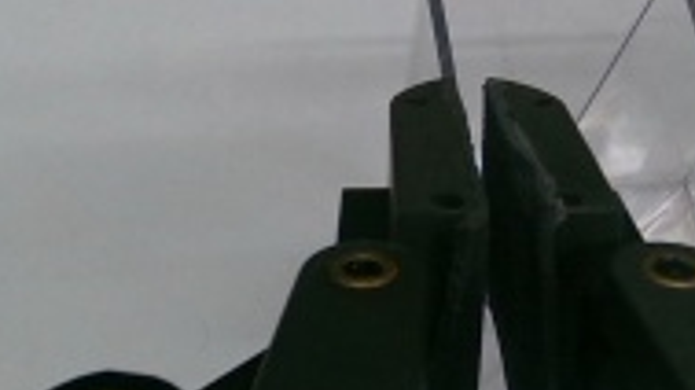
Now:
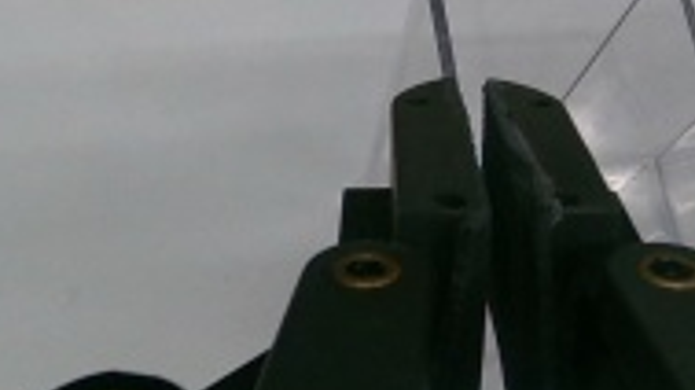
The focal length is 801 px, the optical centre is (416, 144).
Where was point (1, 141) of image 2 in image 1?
[242, 182]
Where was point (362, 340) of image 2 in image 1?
on the gripper
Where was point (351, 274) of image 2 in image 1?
on the gripper
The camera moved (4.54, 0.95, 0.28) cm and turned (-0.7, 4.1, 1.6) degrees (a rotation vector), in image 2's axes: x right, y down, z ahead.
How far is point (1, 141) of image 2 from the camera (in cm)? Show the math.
Same point in image 1: (242, 182)
Lens distortion: small
Without the rotation = (242, 182) rotated by (0.7, -4.1, -1.6) degrees = (182, 179)
Parallax in x = 182 - 1 = 181 px
Pixels from centre = 182 - 416 = -234 px
Depth = (focal length × move right - pixels from centre × move ahead) / parallax = (801 × 4.54 - (-234) × 0.28) / 181 = (3636.54 - (-65.52)) / 181 = 3702.06 / 181 = 20.5 cm
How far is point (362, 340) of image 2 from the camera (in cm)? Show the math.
Same point in image 1: it moves with the camera, so can't triangulate
Depth ≈ 6.6 cm
